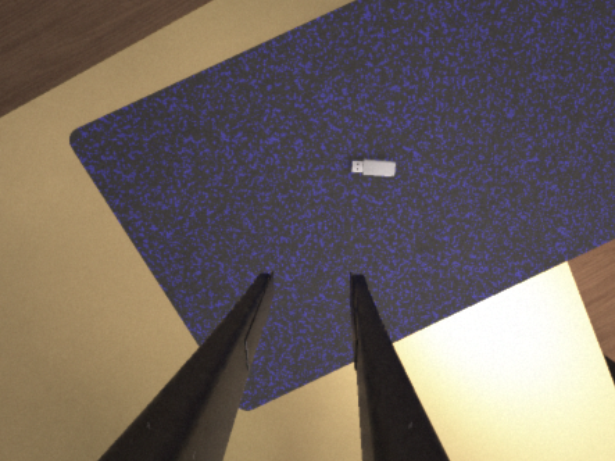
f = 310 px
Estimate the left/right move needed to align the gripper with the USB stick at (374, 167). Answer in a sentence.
Laterally, the USB stick at (374, 167) lies away from the gripper tips by 0.051 meters to the right.
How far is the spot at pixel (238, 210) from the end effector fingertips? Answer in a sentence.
The Euclidean distance from the gripper fingertips to the spot at pixel (238, 210) is 0.229 meters.
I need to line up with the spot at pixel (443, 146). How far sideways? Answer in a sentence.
The off-center distance of the spot at pixel (443, 146) from the gripper centerline is 0.130 meters to the right.
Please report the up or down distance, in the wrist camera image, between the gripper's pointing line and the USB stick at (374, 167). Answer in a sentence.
Viewed through the wrist-mounted camera, the USB stick at (374, 167) is displaced vertically from the gripper's boresight by 0.014 meters up.
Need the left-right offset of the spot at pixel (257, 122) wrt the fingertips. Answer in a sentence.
Lining my fingers up with the spot at pixel (257, 122) takes a sideways move of 0.071 meters to the left.
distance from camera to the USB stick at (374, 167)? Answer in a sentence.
The depth of the USB stick at (374, 167) is 0.339 meters.
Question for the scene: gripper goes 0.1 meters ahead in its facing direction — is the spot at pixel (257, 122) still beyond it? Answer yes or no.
yes
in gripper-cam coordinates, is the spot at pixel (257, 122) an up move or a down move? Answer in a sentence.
To face the spot at pixel (257, 122) head-on, the arm should shift in its camera frame up.
